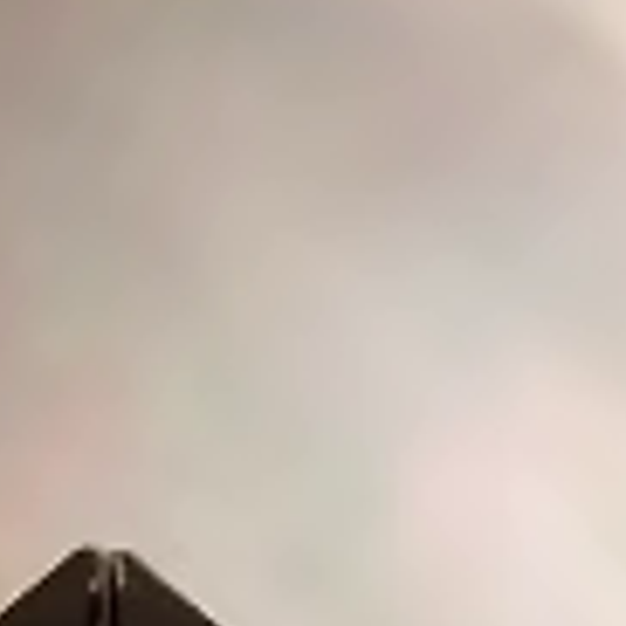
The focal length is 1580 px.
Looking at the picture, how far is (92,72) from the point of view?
1.613ft

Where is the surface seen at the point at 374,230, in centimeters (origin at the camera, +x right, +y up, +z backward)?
(1.7, 2.4, -46.5)

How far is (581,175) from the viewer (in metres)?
0.455

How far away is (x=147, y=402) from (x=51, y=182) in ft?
0.264

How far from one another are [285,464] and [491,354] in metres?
0.064

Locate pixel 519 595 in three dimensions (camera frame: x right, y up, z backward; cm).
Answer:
(5.5, -7.6, -43.1)

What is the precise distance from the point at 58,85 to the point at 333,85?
3.38 inches

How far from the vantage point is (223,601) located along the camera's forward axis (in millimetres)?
434

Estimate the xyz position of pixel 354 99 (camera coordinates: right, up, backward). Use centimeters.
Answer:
(1.2, 6.3, -47.7)

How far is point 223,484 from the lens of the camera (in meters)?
0.444

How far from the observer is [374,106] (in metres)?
0.475

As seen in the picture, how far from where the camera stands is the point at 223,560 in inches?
17.32

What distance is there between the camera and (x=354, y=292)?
1.510 ft

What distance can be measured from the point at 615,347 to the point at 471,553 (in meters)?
0.068

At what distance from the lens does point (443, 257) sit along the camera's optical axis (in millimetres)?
458

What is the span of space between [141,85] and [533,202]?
0.408ft

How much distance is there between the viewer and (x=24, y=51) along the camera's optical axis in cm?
49.7
